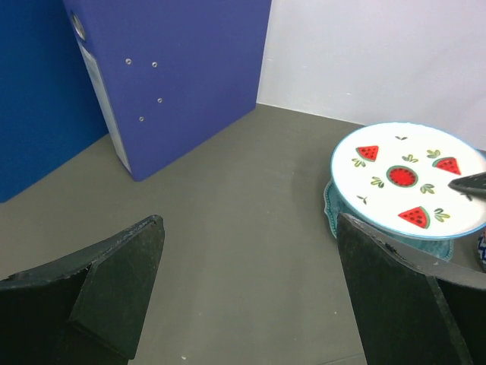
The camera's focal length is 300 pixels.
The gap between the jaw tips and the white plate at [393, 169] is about 33.6 cm.
